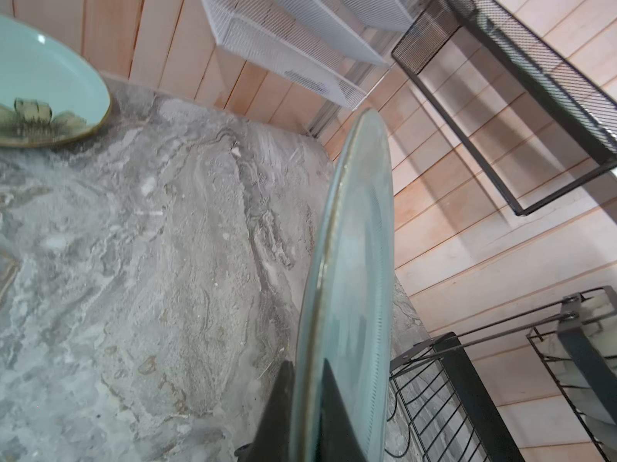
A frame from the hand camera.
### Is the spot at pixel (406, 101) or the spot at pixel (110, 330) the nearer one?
the spot at pixel (110, 330)

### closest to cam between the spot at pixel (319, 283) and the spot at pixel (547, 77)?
the spot at pixel (319, 283)

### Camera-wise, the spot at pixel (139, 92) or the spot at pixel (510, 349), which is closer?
the spot at pixel (139, 92)

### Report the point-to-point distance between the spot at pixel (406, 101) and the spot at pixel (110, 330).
65.5 centimetres

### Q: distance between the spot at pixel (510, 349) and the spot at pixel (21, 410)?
65.0 centimetres

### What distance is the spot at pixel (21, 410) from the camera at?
17.8 centimetres

